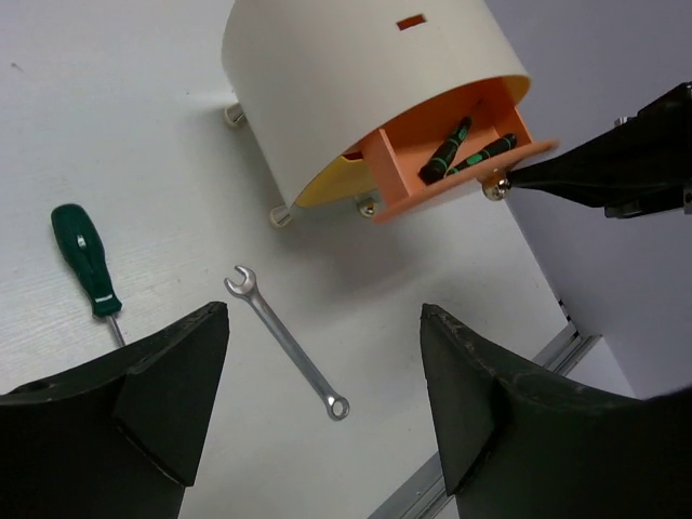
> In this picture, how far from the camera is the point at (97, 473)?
71 millimetres, roughly.
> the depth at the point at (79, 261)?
I'd say 341 millimetres.
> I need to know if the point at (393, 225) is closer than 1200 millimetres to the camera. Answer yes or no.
Yes
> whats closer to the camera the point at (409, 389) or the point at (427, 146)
The nearer one is the point at (427, 146).
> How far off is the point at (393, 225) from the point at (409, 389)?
208 millimetres
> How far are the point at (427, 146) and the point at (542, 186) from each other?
Looks like 100 millimetres.
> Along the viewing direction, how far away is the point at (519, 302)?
Depth: 645 millimetres.
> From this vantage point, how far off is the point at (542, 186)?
340 millimetres, roughly.
